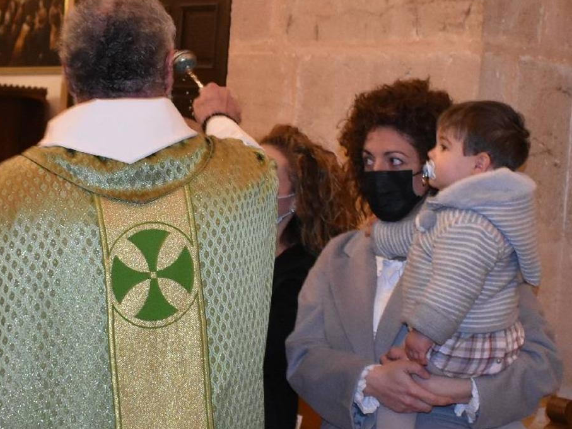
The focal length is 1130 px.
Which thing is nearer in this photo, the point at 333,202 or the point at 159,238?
the point at 159,238

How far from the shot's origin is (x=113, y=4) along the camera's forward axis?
1941 mm

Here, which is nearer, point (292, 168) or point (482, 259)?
point (482, 259)

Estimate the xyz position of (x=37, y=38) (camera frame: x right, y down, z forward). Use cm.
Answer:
(-245, -173, 1115)

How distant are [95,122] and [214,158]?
0.26 meters

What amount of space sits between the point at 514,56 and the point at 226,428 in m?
1.82

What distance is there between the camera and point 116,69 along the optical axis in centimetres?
196

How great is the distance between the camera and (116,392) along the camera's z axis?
197 centimetres

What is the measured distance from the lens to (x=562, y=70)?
11.9ft

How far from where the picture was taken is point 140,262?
1.99 metres

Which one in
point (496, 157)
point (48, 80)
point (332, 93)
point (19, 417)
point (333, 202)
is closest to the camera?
point (19, 417)

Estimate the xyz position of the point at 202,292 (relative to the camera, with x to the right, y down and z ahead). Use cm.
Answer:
(-15, 14, 205)

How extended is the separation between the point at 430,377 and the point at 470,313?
0.49 feet

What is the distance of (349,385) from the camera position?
222 cm

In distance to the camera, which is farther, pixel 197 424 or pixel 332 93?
pixel 332 93

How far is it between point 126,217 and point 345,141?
0.80 meters

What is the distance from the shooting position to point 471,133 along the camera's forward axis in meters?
2.28

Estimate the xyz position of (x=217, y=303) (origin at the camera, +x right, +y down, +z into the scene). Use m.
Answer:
(-0.13, 0.16, 2.07)

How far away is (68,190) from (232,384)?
1.56 ft

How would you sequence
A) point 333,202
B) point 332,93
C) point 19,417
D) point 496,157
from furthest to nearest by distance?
point 332,93
point 333,202
point 496,157
point 19,417

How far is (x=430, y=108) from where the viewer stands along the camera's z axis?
252 cm

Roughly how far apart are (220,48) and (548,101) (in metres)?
1.84

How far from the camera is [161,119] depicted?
2021mm
